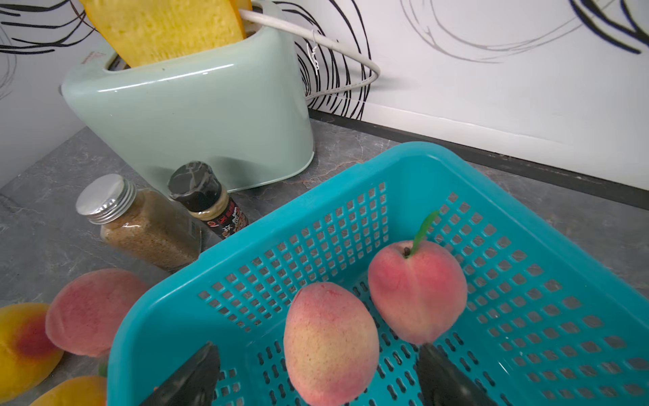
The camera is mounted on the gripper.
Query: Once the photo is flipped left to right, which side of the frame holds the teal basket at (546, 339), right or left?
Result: Left
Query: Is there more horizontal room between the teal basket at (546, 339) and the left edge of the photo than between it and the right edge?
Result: Yes
